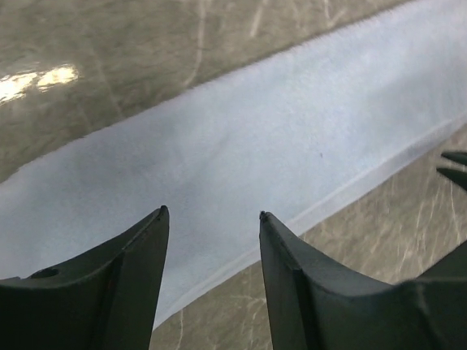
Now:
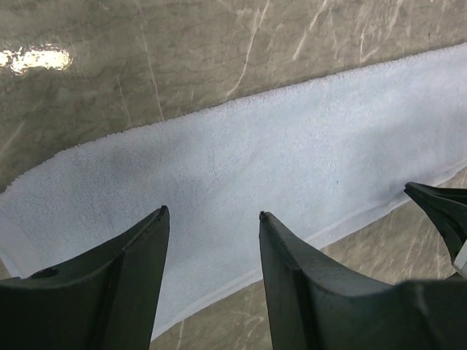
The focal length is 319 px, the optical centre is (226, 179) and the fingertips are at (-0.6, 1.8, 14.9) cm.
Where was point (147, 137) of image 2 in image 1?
[107, 139]
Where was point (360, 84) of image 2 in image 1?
[329, 50]
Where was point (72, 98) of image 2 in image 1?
[28, 112]
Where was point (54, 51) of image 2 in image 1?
[1, 70]
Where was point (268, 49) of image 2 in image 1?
[221, 31]
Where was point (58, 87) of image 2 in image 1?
[12, 103]
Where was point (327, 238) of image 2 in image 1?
[322, 212]
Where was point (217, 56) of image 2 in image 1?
[167, 47]
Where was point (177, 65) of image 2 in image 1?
[127, 63]
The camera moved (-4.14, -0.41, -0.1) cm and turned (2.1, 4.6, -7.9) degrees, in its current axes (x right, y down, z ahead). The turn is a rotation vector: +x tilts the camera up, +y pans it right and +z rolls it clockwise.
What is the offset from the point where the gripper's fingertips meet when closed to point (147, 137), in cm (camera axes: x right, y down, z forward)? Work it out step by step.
Same point in image 1: (107, 139)
Lens distortion: small
Corrected for the turn = (107, 139) rotated by (-2.1, -4.6, 7.9) degrees = (84, 131)
Parallax in x = 84 - 147 = -63 px
Pixels from centre = 84 - 226 = -142 px
Depth = (focal length · move right - pixels from centre · move ahead) / parallax = (319 · (-4.14) - (-142) · (-0.1)) / (-63) = (-1320.66 - 14.2) / (-63) = -1334.86 / (-63) = 21.2 cm
Right of the camera = (x - centre x) · depth / focal length = (147 - 226) · 21.2 / 319 = -5.3 cm
Down from the camera = (y - centre y) · depth / focal length = (137 - 179) · 21.2 / 319 = -2.8 cm
Offset = (right, down, depth) - fingertips = (-5.3, -2.8, 21.2) - (-0.6, 1.8, 14.9) = (-4.7, -4.6, 6.3) cm
Is that point where the fingertips would close? no
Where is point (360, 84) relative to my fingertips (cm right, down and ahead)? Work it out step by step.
Same point in image 1: (329, 50)
Lens distortion: small
Corrected for the turn = (329, 50) rotated by (-2.1, -4.6, 7.9) degrees = (315, 79)
Parallax in x = 315 - 360 = -45 px
Pixels from centre = 315 - 226 = 89 px
Depth = (focal length · move right - pixels from centre · move ahead) / parallax = (319 · (-4.14) - 89 · (-0.1)) / (-45) = (-1320.66 - (-8.9)) / (-45) = -1311.76 / (-45) = 29.2 cm
Right of the camera ≈ 12.3 cm
Down from the camera ≈ -8.8 cm
Offset = (right, down, depth) - fingertips = (12.3, -8.8, 29.2) - (-0.6, 1.8, 14.9) = (12.9, -10.6, 14.3) cm
Is that point where the fingertips would close? no
